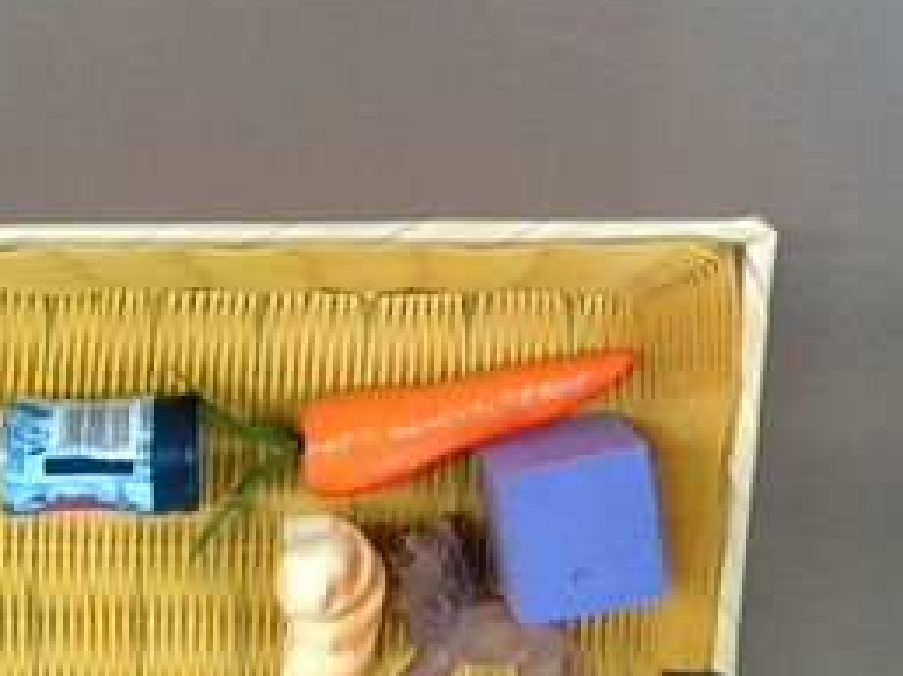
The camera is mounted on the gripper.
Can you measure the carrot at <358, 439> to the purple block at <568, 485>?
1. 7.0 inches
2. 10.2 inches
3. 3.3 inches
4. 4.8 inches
3

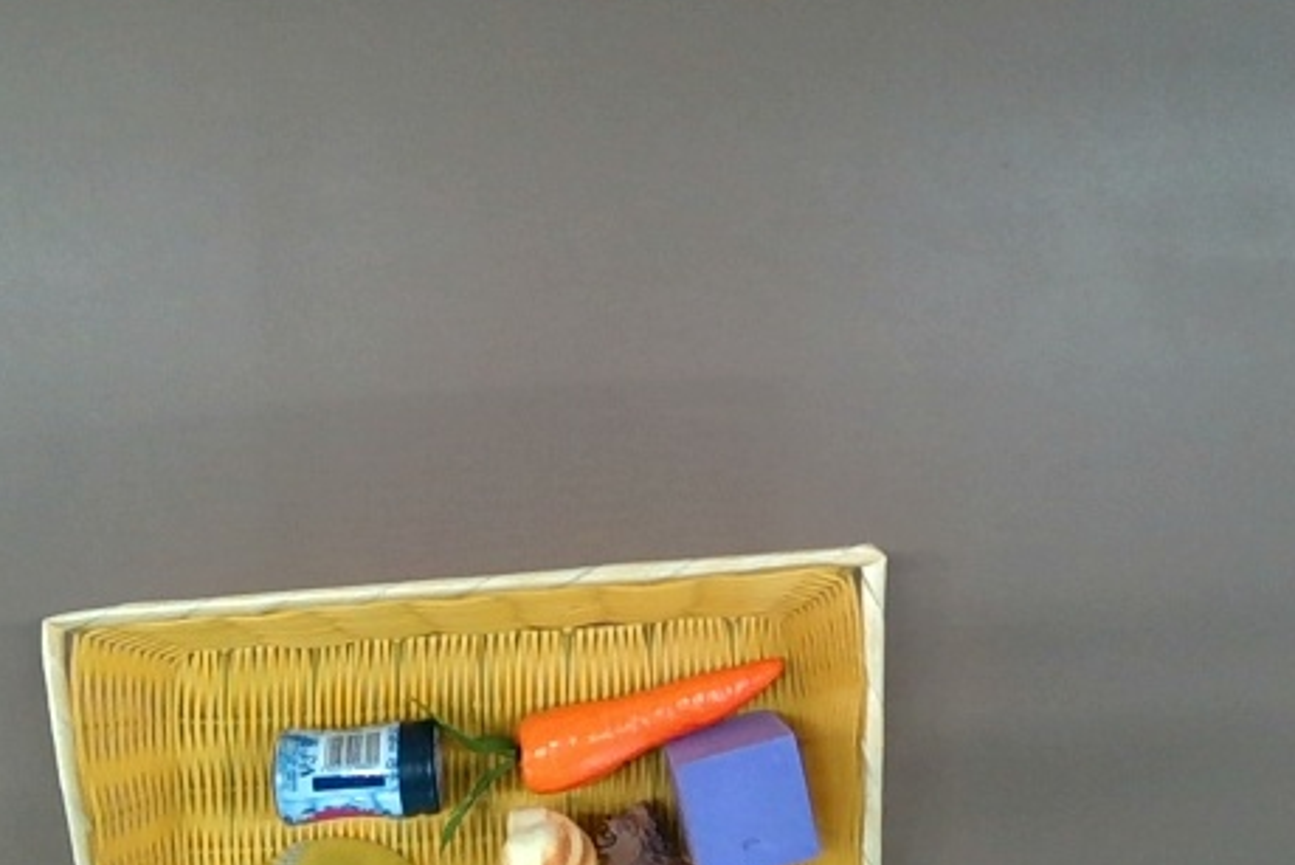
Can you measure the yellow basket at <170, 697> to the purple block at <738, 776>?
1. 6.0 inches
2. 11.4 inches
2

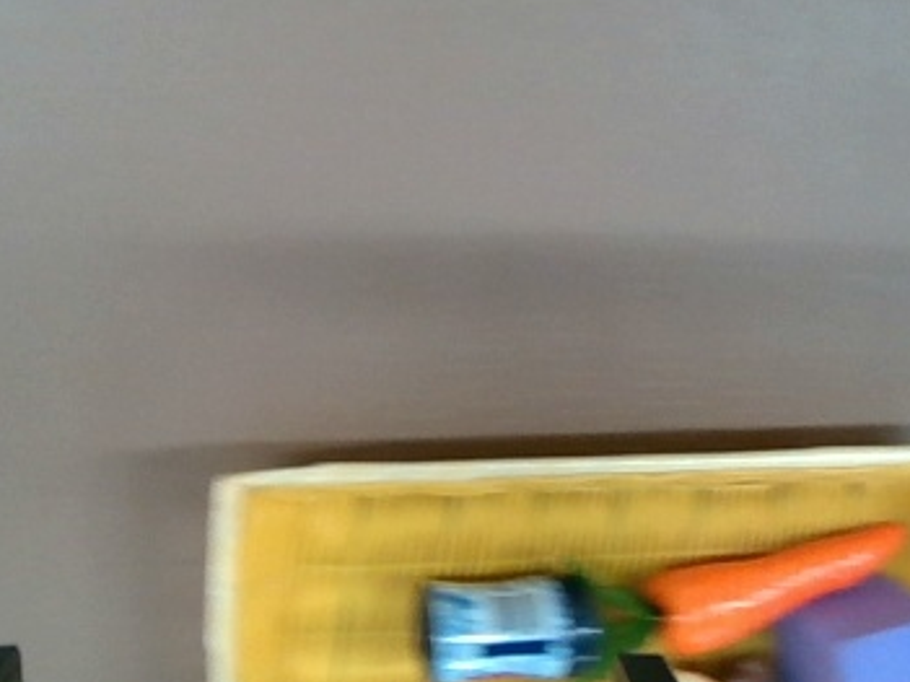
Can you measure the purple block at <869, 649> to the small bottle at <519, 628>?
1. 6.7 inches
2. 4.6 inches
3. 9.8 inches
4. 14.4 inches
1

